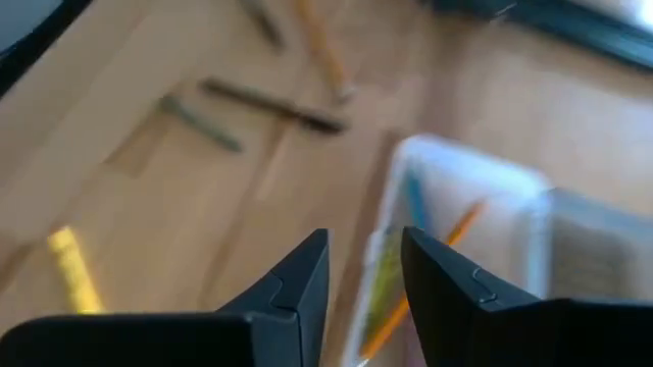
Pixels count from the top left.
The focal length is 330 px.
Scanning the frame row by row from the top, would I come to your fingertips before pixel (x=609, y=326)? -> yes
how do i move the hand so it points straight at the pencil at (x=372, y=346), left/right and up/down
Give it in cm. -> right 2 cm, down 15 cm
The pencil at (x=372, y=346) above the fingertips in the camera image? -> no
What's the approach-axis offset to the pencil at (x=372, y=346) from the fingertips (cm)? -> ~10 cm
